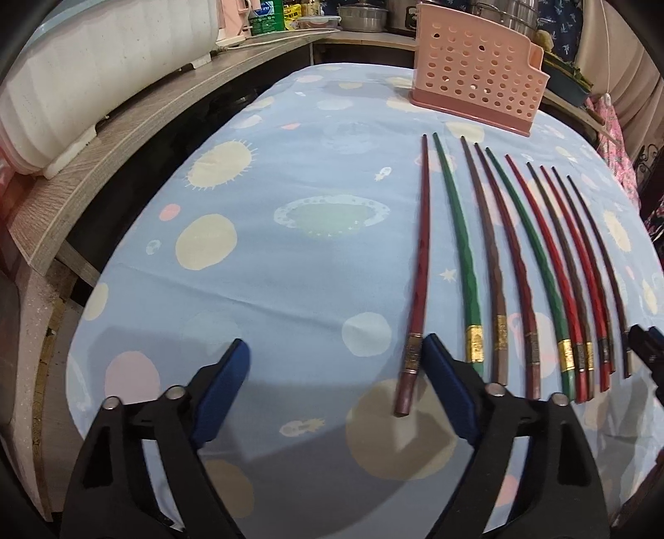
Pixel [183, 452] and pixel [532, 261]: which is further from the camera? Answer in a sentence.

The more distant is pixel [532, 261].

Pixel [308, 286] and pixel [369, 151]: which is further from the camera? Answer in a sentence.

The more distant is pixel [369, 151].

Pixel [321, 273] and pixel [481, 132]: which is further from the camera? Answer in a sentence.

The more distant is pixel [481, 132].

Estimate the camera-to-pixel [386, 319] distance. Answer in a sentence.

That's 12.5 centimeters.

